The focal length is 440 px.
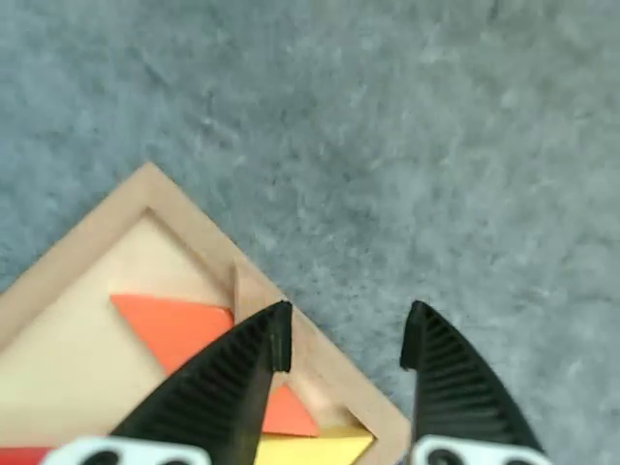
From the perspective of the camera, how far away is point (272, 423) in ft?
0.440

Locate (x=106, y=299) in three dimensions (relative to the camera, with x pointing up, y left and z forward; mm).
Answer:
(-21, 67, 137)

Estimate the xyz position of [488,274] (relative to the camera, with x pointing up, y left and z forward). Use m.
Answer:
(-0.014, -0.057, 0.150)

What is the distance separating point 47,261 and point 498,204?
0.146 meters

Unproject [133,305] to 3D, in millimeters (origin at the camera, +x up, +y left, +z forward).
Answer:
(-23, 58, 137)

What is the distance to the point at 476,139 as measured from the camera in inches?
5.96

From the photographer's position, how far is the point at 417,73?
0.151 meters

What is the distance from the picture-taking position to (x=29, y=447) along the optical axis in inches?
5.26

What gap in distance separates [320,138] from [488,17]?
73 millimetres

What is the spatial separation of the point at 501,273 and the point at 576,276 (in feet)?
0.089

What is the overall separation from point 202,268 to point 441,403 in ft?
0.277

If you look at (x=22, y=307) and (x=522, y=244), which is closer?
(x=22, y=307)

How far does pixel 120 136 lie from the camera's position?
5.59 inches

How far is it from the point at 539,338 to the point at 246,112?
12.5 cm

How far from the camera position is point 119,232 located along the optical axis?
0.447ft

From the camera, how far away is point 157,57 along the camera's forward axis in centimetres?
14.4

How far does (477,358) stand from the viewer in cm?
10.1

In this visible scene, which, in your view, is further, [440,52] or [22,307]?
[440,52]

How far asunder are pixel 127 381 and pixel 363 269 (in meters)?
0.083

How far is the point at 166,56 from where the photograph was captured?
144mm
